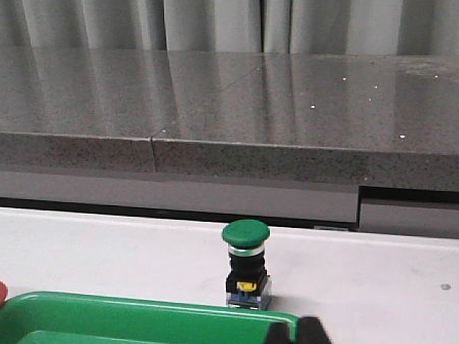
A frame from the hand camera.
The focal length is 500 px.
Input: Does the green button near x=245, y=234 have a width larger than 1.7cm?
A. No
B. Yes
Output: B. Yes
